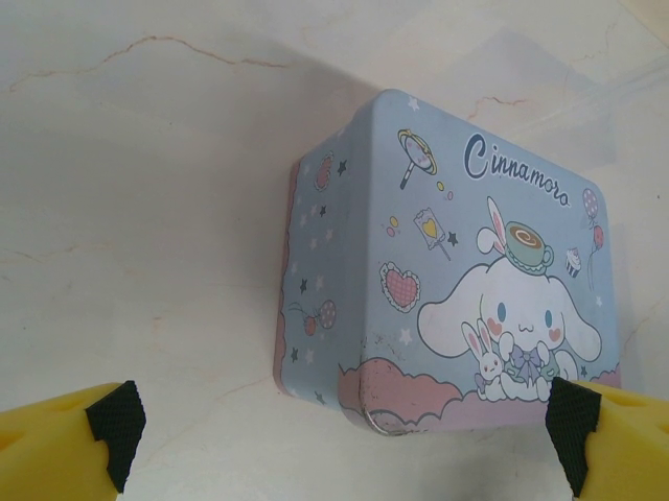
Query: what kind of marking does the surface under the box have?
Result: It has thin, irregular brownish vein lines, like marble.
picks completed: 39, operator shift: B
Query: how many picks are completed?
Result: 39 picks
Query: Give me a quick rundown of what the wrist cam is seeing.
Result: A pale blue and pink Cinnamoro box with rounded corners sits on a light, marble-look surface. It's decorated with a white long-eared cartoon character and small drawings like stars and balloons. Yellow gripper fingers with dark pads show at the lower left and right edges.
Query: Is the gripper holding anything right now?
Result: No, nothing is held between the fingers.
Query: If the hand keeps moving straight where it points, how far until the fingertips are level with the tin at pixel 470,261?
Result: 3.2 inches
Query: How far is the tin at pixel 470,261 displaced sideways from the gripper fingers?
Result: right 2.1 inches
